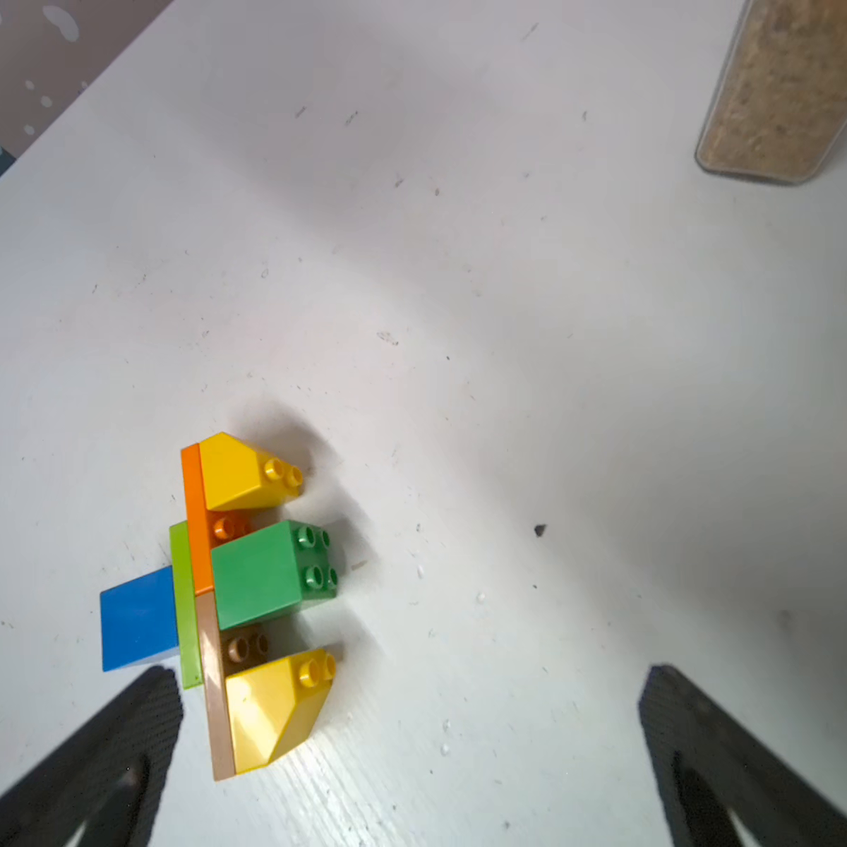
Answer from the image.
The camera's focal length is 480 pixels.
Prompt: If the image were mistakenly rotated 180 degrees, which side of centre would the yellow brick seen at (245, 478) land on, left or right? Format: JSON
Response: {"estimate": "right"}

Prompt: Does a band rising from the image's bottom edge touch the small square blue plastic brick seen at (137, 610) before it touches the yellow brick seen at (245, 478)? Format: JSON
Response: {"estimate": "yes"}

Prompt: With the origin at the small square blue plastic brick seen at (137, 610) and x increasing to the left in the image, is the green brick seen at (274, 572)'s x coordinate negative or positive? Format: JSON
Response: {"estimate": "negative"}

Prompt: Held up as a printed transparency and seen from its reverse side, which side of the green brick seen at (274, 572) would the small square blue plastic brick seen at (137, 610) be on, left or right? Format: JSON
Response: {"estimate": "right"}

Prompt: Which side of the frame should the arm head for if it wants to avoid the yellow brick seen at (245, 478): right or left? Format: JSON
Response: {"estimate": "right"}

